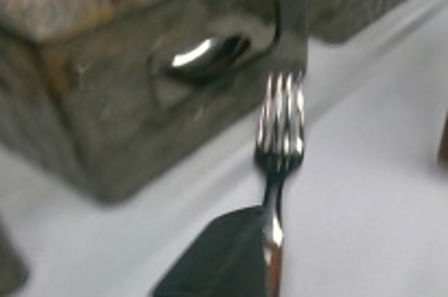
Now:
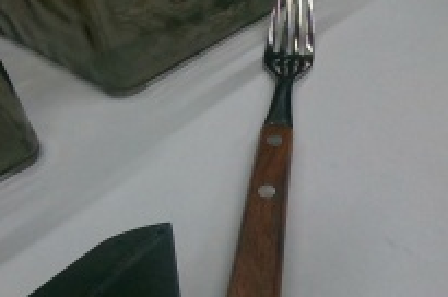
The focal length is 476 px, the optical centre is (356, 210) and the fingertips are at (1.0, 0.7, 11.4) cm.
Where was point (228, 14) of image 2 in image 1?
[220, 109]
